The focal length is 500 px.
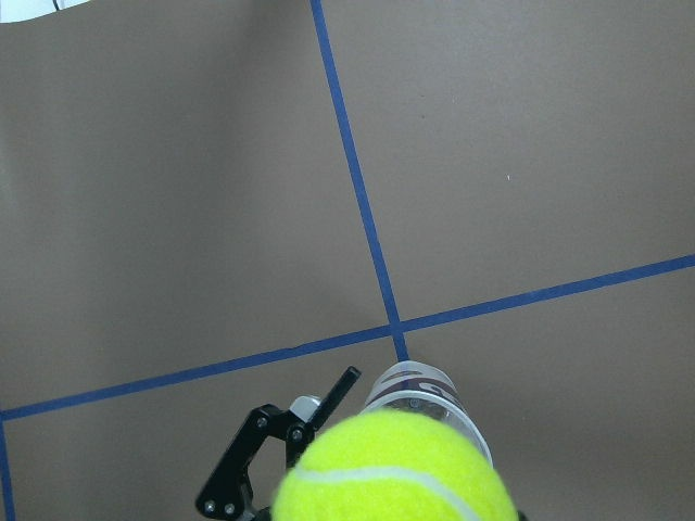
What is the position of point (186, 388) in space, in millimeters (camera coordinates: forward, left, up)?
(474, 153, -123)

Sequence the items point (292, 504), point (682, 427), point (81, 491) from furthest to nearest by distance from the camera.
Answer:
point (81, 491)
point (682, 427)
point (292, 504)

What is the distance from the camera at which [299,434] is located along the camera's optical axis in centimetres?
25.4

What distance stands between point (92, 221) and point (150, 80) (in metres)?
0.15

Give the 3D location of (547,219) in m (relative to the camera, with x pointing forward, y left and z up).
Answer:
(0.450, -0.180, 0.035)

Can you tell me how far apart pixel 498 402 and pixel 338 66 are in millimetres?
347

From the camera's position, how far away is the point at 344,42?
19.22 inches

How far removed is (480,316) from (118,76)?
1.417ft

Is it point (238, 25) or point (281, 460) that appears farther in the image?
point (238, 25)

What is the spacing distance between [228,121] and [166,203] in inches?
4.01

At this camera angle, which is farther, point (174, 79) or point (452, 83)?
point (174, 79)

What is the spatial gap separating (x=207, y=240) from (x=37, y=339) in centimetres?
19.9

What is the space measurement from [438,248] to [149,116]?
0.32 m

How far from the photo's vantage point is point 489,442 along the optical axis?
0.44 meters

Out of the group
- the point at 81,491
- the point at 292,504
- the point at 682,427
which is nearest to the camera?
the point at 292,504

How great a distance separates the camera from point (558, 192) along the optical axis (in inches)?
17.76

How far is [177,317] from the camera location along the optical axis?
48.2 centimetres

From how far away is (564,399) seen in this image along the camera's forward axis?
0.43m

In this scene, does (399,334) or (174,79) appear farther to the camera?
(174,79)

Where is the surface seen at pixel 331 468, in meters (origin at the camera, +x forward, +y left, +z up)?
(0.137, 0.004, -0.057)

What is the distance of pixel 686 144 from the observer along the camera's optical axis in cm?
44.2

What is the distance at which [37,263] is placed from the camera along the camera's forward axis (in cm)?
50.4

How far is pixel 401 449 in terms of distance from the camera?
0.449 feet
